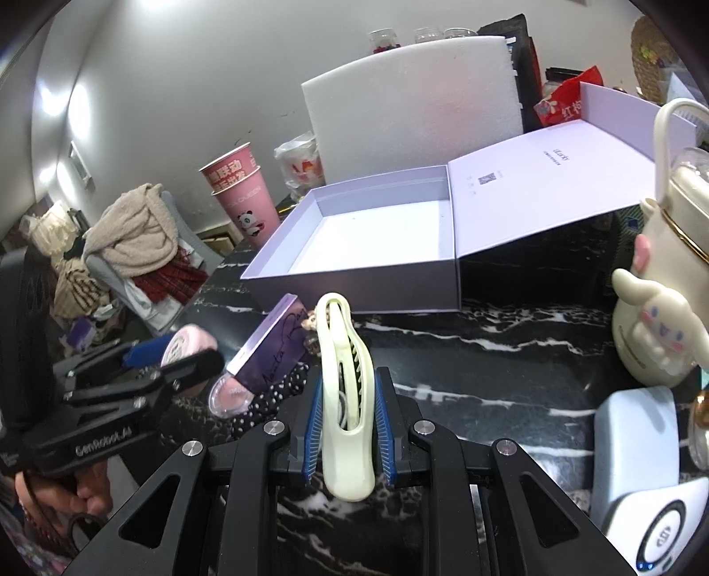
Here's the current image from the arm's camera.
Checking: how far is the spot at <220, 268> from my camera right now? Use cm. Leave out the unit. 46.7
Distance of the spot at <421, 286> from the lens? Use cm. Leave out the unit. 22.0
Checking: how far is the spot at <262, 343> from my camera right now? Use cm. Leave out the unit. 21.2
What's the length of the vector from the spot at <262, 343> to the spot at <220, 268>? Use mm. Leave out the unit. 320
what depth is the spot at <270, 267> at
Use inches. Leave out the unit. 12.9
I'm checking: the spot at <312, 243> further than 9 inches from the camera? Yes
